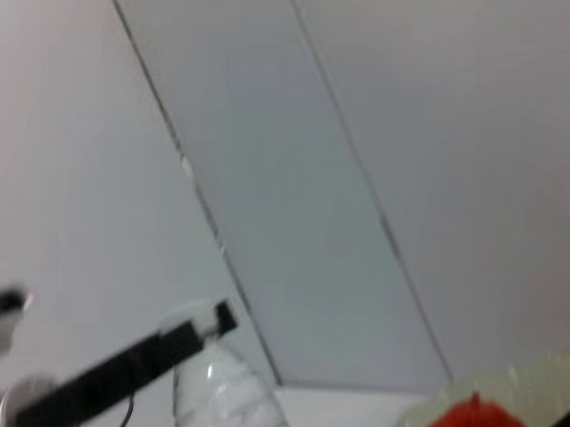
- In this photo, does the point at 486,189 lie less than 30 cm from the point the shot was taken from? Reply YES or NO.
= NO
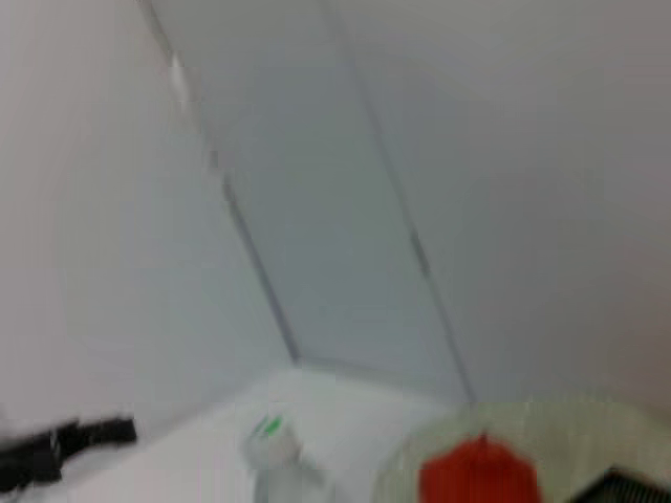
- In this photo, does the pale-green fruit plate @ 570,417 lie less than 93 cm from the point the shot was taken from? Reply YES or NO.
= YES
